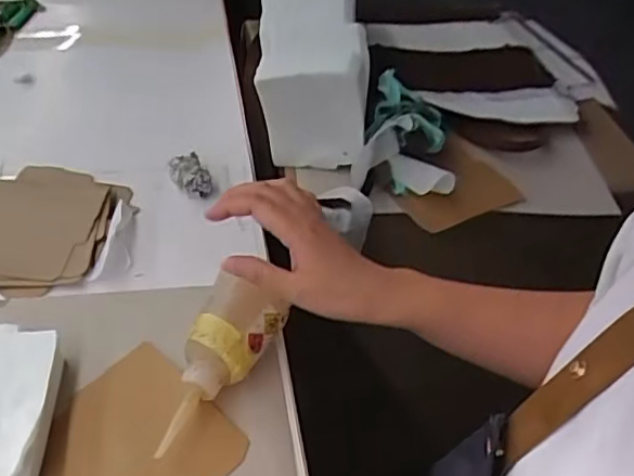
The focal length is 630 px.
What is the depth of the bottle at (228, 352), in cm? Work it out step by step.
Edges: (246, 280), (155, 458)
Real size: about 15.4 cm
Size in the image = sqrt((246 - 155)^2 + (458 - 280)^2) = 200 px
Distance = focal length * real size / size in the image = 630 * 15.4 / 200 = 48.5 cm
